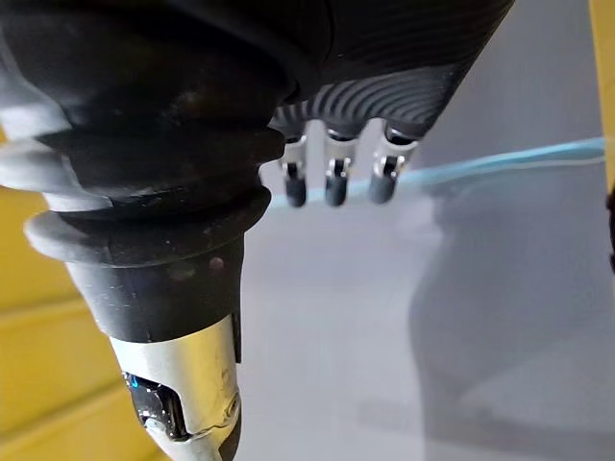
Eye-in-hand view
Question: Give me the range from the camera to pixel (360, 29). Use mm. A rough figure will do.
Answer: I'd estimate 126 millimeters.

Question: Say the depth of pixel (463, 34). Use mm. A rough figure will do.
Answer: Close to 132 millimeters.

Question: What's the as-the-crow-flies distance from pixel (463, 34) to pixel (360, 29), in mm? A rough figure will do.
Answer: Close to 49 millimeters.

Question: Is it more than 67 millimeters from the camera to pixel (409, 80)? Write 1 for yes and 0 for no.
Answer: 1

Question: distance from camera to pixel (191, 100), in mm? A rough figure will do.
Answer: Estimated at 121 millimeters.

Question: Checking: how far is pixel (71, 147) from my camera right now, in mm? A rough figure will do.
Answer: I'd estimate 116 millimeters.

